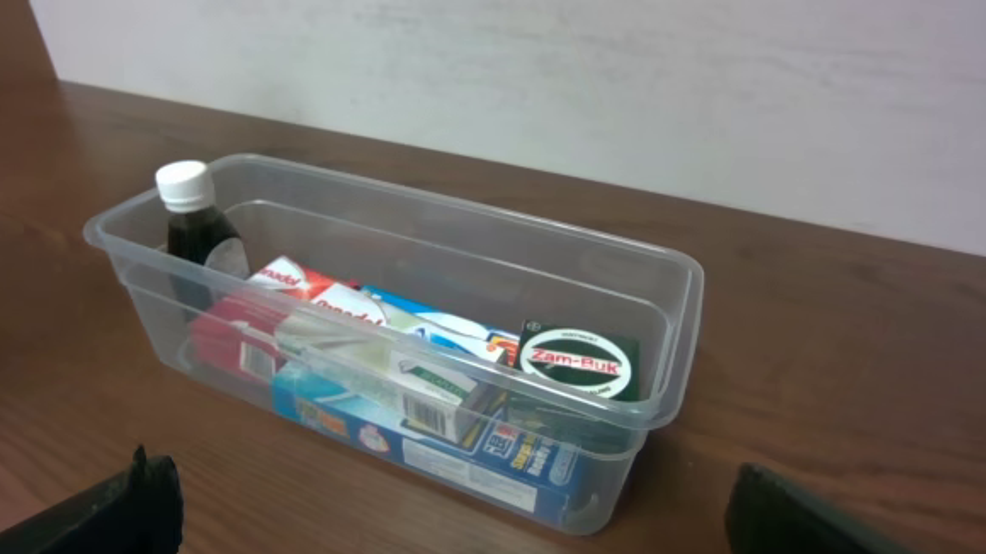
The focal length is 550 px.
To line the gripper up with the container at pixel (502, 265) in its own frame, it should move 3cm to the right and 5cm down.
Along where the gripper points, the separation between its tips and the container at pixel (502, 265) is 25cm.
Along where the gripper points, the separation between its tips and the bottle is 25cm.
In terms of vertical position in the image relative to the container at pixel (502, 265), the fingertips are further down.
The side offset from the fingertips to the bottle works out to 15cm to the left.
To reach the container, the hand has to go right.
